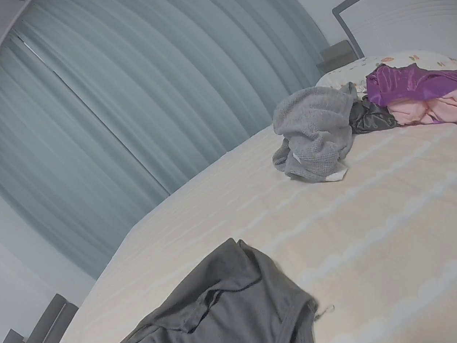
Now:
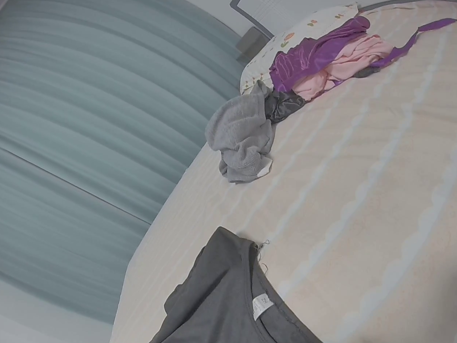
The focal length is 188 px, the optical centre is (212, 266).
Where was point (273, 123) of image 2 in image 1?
[354, 131]
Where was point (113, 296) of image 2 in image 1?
[107, 254]
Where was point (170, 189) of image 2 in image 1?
[204, 166]
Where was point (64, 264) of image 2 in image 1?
[70, 204]
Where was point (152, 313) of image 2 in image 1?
[138, 291]
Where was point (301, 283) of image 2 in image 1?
out of view
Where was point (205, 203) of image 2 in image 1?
[243, 189]
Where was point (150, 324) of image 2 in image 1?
[133, 301]
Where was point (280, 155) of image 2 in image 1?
[361, 167]
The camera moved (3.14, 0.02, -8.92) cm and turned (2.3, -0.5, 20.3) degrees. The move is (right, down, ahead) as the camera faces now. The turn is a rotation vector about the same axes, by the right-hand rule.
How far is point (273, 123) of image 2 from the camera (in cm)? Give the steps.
In image 1: (354, 131)
Lens distortion: too large to triangulate
Estimated depth ≈ 38.1 cm
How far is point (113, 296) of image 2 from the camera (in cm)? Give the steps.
In image 1: (107, 254)
Lens distortion: too large to triangulate
Estimated depth ≈ 209.0 cm
